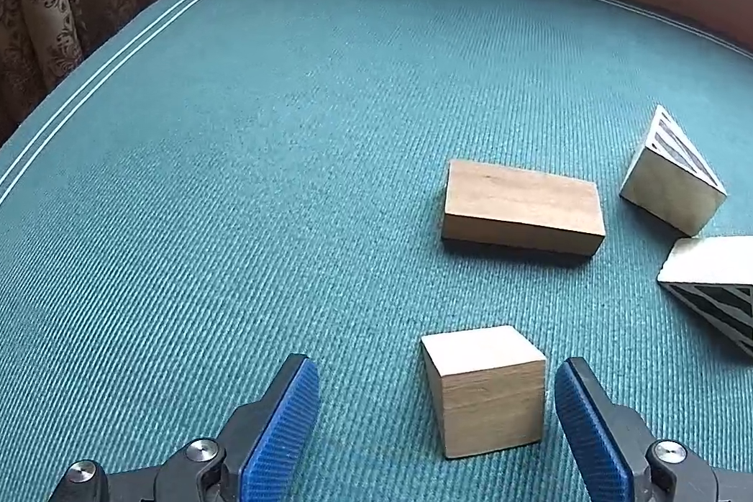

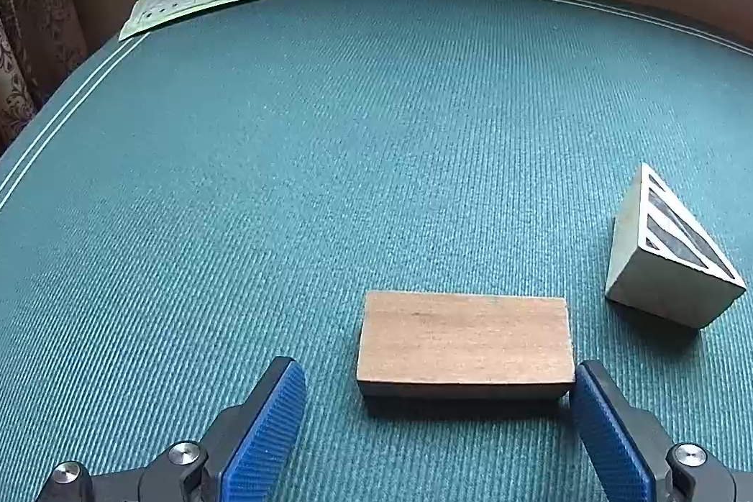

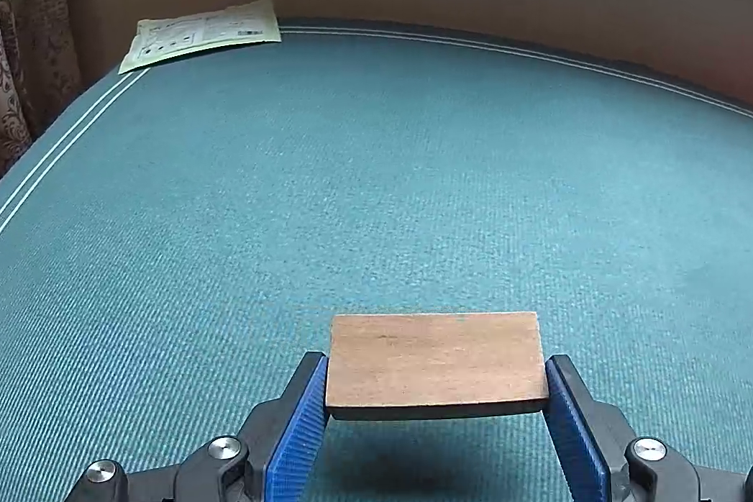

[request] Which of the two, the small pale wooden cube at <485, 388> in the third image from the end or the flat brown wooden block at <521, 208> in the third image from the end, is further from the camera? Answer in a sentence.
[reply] Of the small pale wooden cube at <485, 388> in the third image from the end and the flat brown wooden block at <521, 208> in the third image from the end, the camera is farther from the flat brown wooden block.
